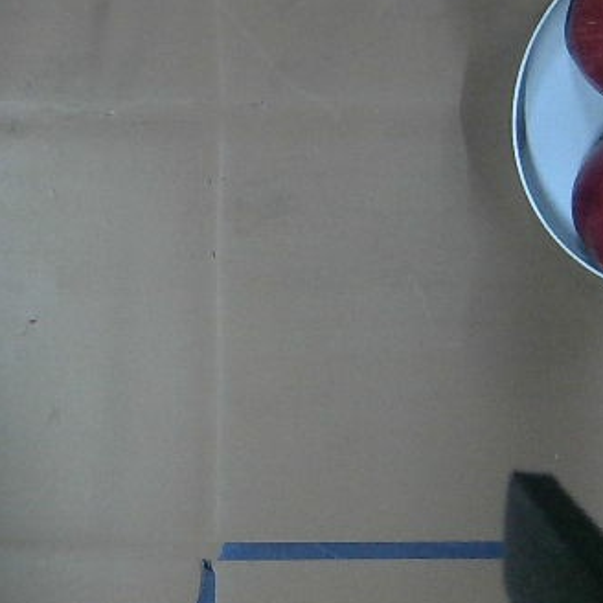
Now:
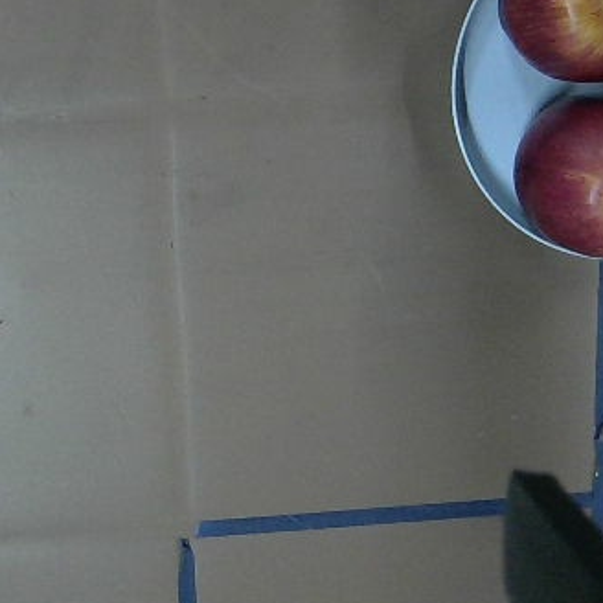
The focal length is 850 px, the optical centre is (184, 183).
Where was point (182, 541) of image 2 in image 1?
[205, 563]
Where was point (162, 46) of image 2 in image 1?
[217, 50]
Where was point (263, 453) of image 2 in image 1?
[294, 476]
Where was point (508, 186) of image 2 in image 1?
[565, 214]
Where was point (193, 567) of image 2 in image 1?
[214, 591]
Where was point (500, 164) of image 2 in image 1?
[558, 191]
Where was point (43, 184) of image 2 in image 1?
[87, 183]
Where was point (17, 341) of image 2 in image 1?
[49, 342]
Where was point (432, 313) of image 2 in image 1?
[478, 342]
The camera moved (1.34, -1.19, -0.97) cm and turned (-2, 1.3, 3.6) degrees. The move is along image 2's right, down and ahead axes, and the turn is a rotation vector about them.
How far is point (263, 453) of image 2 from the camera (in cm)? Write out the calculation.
Match in image 1: (294, 476)
Lens distortion: small
Corrected for the turn = (294, 476) rotated by (2, -1.3, -3.6) degrees = (290, 436)
Disparity in x = 290 − 263 = 27 px
Pixels from centre = 290 − 184 = 106 px
Depth = (focal length × move right − pixels from centre × move ahead) / disparity = (850 × 1.34 − 106 × (-0.97)) / 27 = (1139 − (-102.82)) / 27 = 1241.82 / 27 = 46.0 cm
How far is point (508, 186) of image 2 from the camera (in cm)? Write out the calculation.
Match in image 1: (565, 214)
Lens distortion: small
Corrected for the turn = (565, 214) rotated by (2, -1.3, -3.6) degrees = (542, 161)
Disparity in x = 542 − 508 = 34 px
Pixels from centre = 542 − 184 = 358 px
Depth = (focal length × move right − pixels from centre × move ahead) / disparity = (850 × 1.34 − 358 × (-0.97)) / 34 = (1139 − (-347.26)) / 34 = 1486.26 / 34 = 43.7 cm
